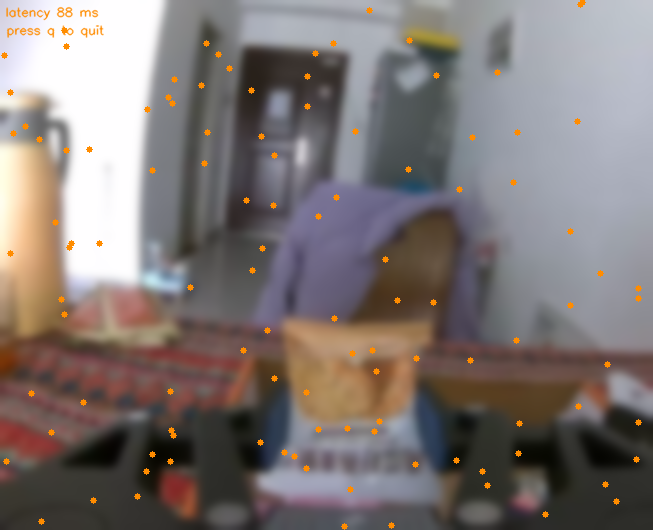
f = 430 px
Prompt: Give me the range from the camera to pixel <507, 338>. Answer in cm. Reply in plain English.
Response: Relative to the camera, pixel <507, 338> sits at a depth of 171 centimetres.

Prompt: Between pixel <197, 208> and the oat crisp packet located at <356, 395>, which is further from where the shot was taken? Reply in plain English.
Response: Of the oat crisp packet located at <356, 395> and pixel <197, 208>, the camera is farther from pixel <197, 208>.

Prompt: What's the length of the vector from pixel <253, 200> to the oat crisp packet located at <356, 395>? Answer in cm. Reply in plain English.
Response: From pixel <253, 200> to the oat crisp packet located at <356, 395> it is 468 centimetres.

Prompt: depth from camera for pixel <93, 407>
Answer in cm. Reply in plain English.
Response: In this image, the depth of pixel <93, 407> is roughly 36 centimetres.

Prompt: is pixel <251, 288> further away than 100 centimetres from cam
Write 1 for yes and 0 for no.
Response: 1

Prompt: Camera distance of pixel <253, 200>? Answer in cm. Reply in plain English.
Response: The z-distance from the camera to pixel <253, 200> is 468 centimetres.

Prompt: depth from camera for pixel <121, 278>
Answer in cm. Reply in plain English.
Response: Relative to the camera, pixel <121, 278> sits at a depth of 263 centimetres.

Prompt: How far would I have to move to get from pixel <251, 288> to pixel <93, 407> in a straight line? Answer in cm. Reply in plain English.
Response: Taking depth into account, pixel <251, 288> and pixel <93, 407> are 269 centimetres apart.

